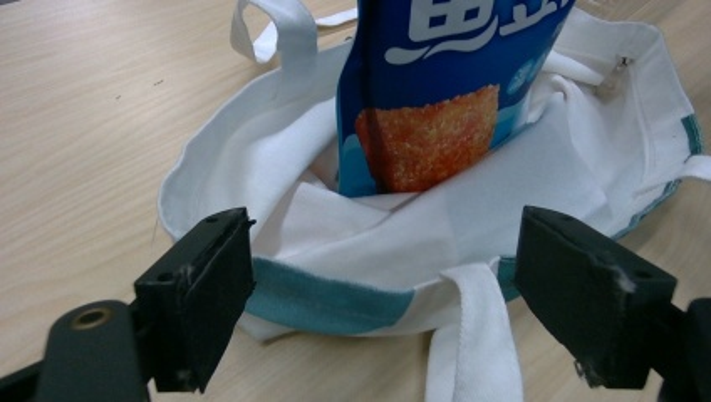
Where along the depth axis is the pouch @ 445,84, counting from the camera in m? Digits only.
0.148
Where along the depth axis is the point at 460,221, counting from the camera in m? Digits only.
0.174
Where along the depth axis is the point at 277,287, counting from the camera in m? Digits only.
0.147
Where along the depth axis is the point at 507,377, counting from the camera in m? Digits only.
0.118
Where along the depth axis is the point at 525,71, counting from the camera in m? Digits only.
0.163
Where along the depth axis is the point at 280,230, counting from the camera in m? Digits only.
0.187
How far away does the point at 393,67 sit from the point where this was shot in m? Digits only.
0.136
